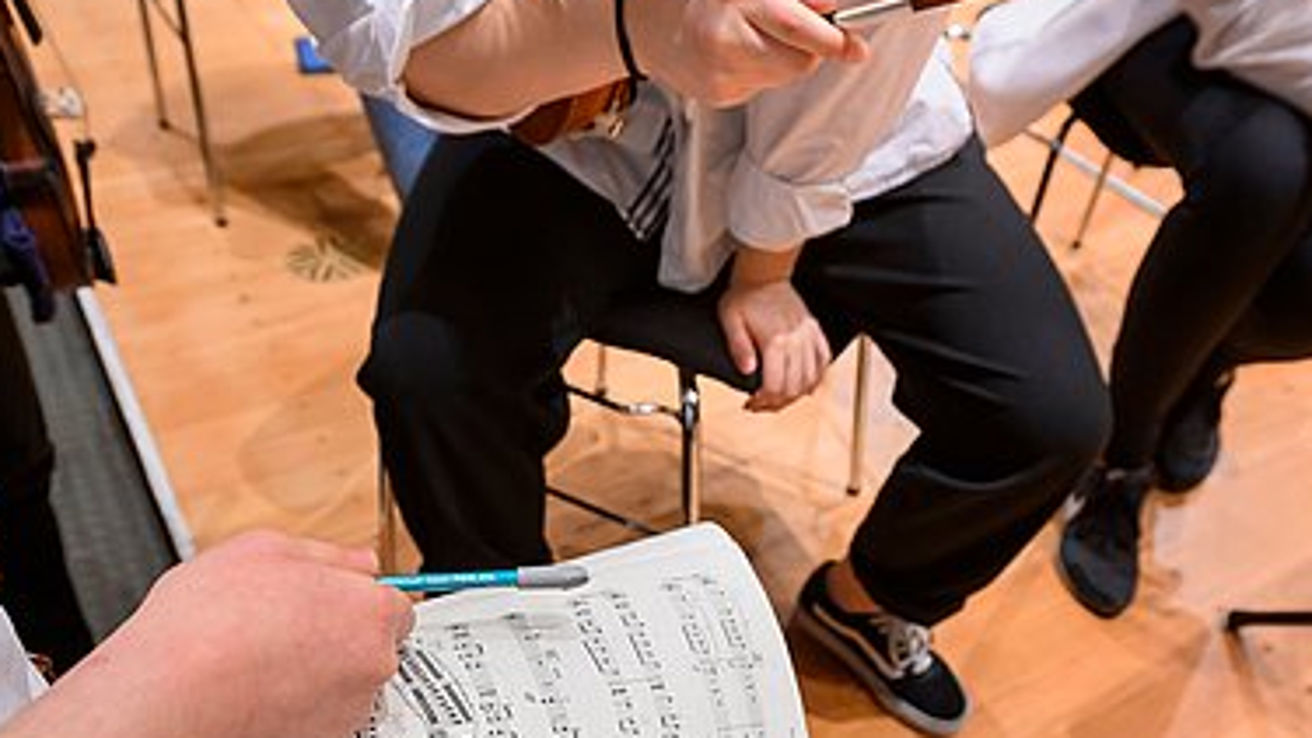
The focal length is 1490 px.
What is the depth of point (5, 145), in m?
1.13
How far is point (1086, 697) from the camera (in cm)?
141.9
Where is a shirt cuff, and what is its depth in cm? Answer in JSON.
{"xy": [432, 15], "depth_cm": 93.9}
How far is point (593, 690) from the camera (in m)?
0.73
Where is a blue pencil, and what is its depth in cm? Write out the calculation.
Position in the image: (491, 578)
Endpoints: (379, 582), (586, 575)
Span in pixels = sqrt((586 - 379)^2 + (582 - 575)^2) = 207 px
True span: about 10.7 cm
Distance = focal length * true span / span in pixels = 1490 * 10.7 / 207 = 77.0 cm
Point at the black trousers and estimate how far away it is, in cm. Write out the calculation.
Position in the image: (858, 278)
Endpoints: (376, 327), (1103, 396)
Span in pixels = sqrt((1103 - 376)^2 + (396 - 327)^2) = 730 px
True span: about 54.8 cm
Distance = focal length * true span / span in pixels = 1490 * 54.8 / 730 = 111.9 cm
